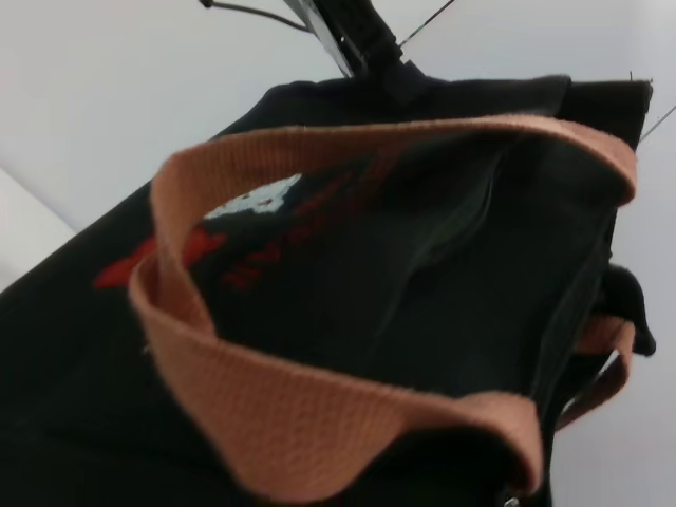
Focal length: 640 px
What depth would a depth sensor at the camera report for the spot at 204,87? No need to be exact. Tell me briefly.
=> Depth: 33 inches.
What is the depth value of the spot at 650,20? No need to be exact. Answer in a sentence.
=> I'd estimate 29 inches.
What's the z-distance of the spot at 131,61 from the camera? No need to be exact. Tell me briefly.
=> 31 inches, roughly.
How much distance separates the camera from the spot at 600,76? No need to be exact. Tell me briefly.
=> Maybe 29 inches.
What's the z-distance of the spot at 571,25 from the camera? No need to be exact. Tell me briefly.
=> Somewhere near 31 inches.
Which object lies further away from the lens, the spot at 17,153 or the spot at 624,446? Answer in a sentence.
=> The spot at 17,153 is deeper.
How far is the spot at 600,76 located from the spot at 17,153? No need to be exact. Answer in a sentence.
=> I'd say 27 inches.
